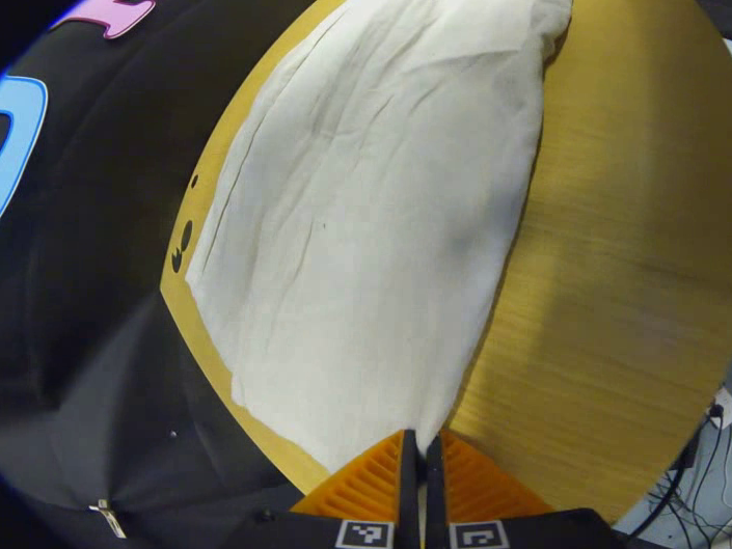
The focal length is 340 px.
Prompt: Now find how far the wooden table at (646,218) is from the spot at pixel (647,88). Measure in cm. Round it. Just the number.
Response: 8

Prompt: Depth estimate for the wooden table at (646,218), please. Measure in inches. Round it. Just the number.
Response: 4

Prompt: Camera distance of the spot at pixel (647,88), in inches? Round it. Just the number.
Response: 3

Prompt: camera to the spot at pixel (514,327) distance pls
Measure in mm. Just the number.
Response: 125

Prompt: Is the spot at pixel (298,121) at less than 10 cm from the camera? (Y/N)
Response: N

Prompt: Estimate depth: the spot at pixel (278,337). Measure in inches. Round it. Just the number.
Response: 9

